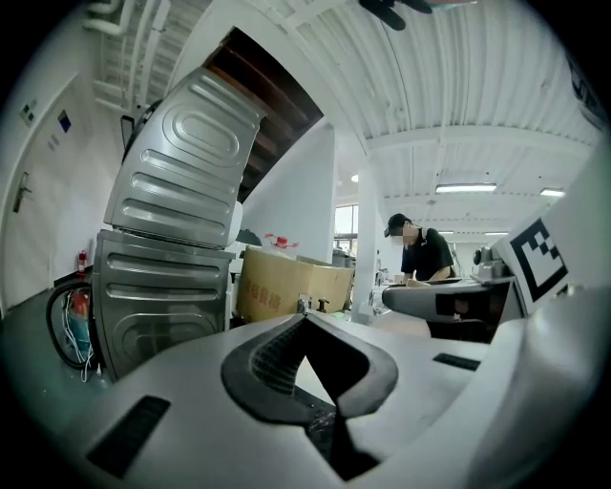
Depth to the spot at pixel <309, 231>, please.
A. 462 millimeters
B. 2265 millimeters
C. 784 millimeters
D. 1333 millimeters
D
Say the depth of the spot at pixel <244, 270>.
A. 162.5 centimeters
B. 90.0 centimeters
B
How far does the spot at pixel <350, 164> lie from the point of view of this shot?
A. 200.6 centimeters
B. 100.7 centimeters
A
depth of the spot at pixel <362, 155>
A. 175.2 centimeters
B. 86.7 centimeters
A
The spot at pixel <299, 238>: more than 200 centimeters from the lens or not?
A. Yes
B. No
B
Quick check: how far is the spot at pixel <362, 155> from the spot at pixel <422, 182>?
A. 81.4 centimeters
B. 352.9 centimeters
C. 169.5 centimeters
C
